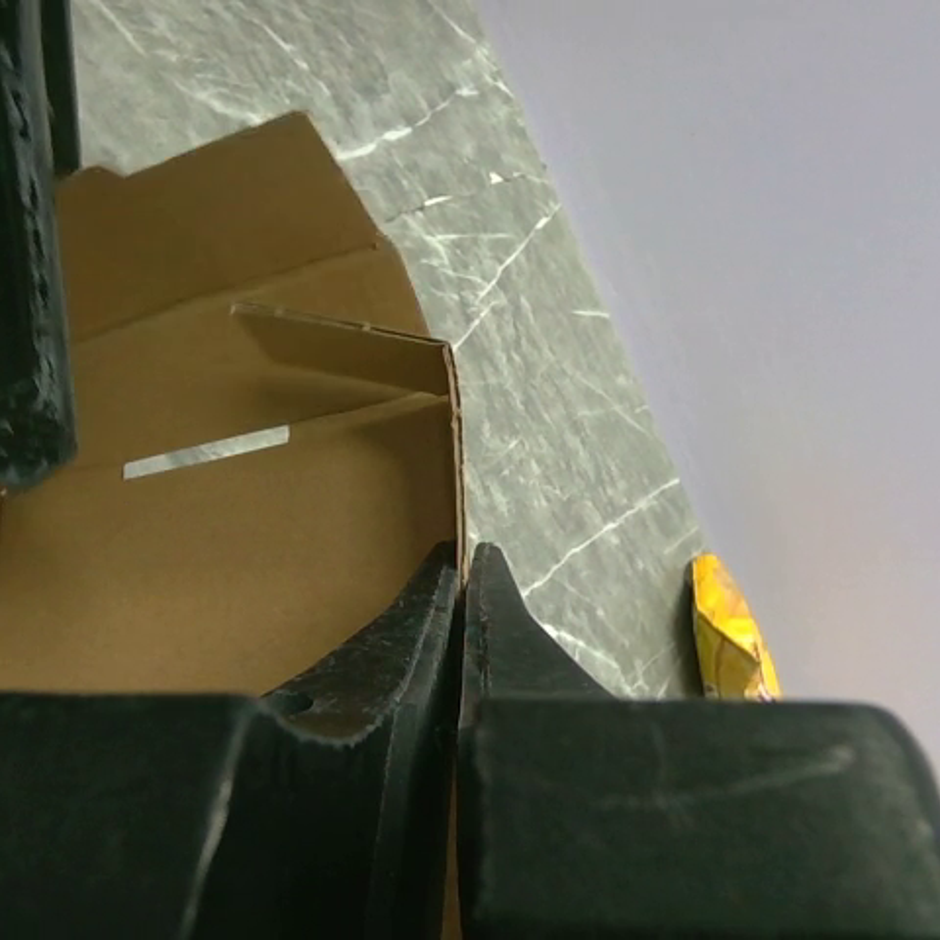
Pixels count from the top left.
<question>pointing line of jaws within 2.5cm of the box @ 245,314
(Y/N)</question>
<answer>N.</answer>
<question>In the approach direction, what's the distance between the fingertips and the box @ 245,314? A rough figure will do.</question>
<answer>4cm.</answer>
